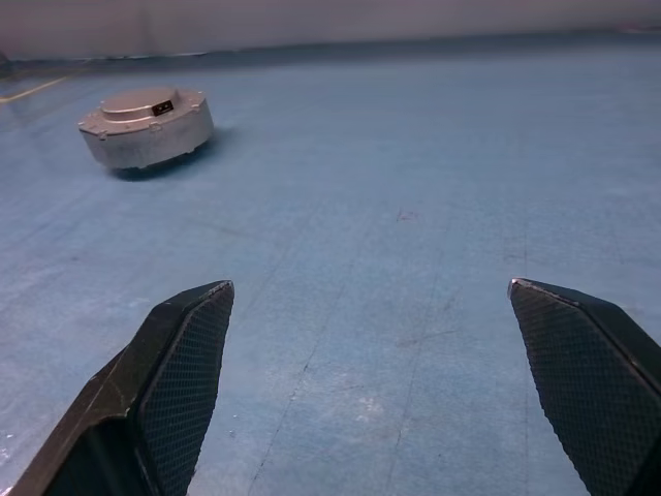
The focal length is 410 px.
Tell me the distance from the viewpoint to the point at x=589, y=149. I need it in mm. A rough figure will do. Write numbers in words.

two hundred sixty-seven millimetres

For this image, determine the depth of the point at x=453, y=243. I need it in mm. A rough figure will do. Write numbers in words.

two hundred eight millimetres

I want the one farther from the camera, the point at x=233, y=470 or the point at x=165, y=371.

the point at x=233, y=470

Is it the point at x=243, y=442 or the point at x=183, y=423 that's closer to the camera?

the point at x=183, y=423

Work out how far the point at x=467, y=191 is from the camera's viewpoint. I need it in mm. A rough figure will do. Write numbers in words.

two hundred forty-six millimetres

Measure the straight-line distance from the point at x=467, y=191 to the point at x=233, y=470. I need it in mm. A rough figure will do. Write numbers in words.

one hundred ninety-four millimetres

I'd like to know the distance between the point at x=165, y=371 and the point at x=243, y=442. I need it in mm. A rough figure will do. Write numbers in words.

eighty-four millimetres

